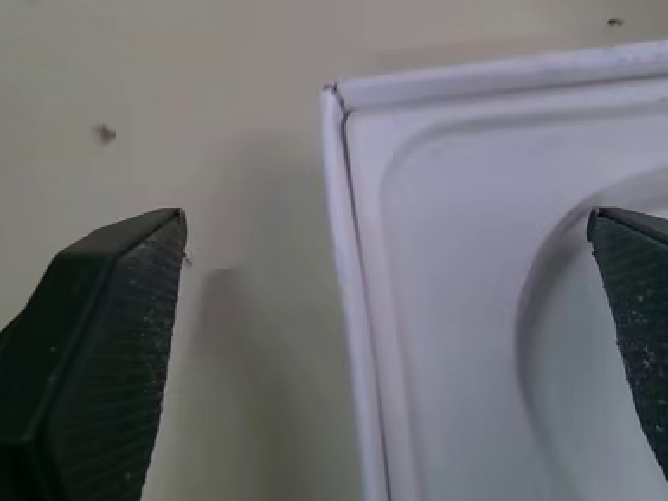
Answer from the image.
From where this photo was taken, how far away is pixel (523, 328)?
0.099 m
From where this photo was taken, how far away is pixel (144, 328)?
0.082 m
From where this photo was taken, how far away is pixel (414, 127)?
0.108 m
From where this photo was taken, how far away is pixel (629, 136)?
0.106 m
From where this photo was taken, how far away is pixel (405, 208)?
0.103 m
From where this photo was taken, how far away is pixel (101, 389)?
0.068 m
